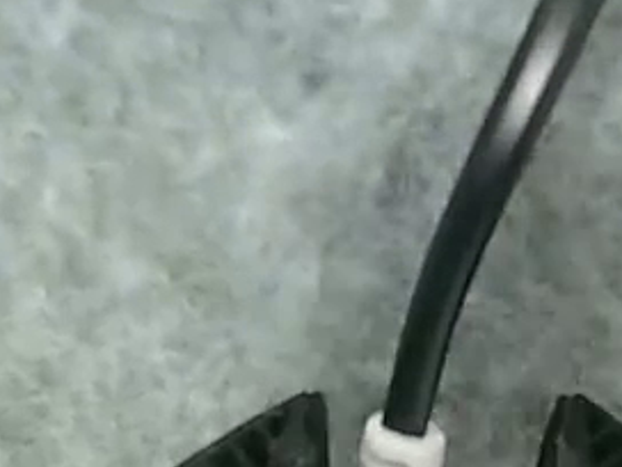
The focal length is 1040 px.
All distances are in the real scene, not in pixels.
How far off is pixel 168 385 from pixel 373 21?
50 mm

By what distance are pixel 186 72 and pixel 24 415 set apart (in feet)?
0.15

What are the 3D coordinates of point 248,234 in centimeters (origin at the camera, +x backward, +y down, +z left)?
(-12.3, 0.0, 0.7)

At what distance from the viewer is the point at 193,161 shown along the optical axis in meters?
0.12

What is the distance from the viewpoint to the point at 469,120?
0.12 meters

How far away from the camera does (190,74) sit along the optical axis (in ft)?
0.39

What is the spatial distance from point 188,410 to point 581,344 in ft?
0.16

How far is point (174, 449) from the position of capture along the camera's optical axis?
0.13 m

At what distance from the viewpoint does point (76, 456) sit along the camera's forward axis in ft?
0.43

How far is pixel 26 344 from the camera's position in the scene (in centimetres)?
12.7

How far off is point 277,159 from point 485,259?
0.091ft

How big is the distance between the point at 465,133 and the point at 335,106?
1.5cm

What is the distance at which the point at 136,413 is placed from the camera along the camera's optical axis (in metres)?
0.13

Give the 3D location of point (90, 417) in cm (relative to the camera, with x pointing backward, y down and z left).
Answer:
(-12.9, 2.3, 2.7)

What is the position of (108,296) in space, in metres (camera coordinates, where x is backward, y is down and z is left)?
(-0.125, 0.007, 0.024)

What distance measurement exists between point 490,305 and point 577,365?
14 mm

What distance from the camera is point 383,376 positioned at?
0.13 m

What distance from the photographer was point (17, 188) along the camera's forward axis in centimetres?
12.2
